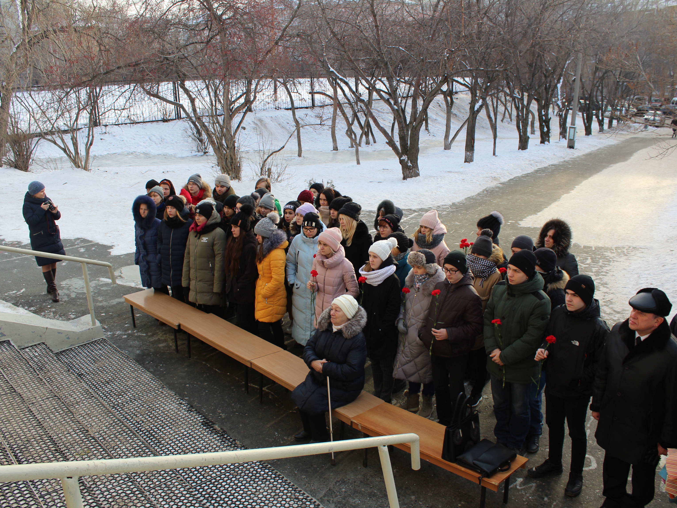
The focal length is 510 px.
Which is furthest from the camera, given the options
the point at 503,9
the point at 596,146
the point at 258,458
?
the point at 596,146

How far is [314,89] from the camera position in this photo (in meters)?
39.0

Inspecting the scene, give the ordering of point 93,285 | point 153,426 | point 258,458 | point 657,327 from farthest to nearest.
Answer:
point 93,285 > point 153,426 > point 657,327 > point 258,458

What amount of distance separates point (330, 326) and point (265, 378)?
1572 mm

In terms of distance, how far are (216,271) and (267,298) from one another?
853 mm

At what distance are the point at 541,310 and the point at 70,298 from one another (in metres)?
6.68

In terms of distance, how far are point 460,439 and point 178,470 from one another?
208cm

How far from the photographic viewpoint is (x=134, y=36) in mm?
14894

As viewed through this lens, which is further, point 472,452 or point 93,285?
point 93,285

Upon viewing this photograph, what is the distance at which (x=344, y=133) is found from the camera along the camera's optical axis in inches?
1484

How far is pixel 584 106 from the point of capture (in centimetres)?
3703

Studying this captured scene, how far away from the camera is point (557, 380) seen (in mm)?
3782

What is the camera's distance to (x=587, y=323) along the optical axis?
3.65 m

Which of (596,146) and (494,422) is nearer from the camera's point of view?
(494,422)

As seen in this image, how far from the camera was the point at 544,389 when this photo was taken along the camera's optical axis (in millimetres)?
4227

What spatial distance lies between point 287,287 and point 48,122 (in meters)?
14.9

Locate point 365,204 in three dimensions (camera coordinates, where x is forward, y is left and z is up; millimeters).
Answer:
(14686, -789, 1419)

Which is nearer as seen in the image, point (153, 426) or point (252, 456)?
point (252, 456)

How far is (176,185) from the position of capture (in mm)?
16181

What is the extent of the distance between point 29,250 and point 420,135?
34735 millimetres

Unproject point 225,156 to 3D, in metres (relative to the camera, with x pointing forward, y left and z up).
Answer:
(16.44, 3.67, 3.17)

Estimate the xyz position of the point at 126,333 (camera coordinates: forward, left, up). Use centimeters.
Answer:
(654, 273, -102)

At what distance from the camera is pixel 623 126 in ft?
52.7
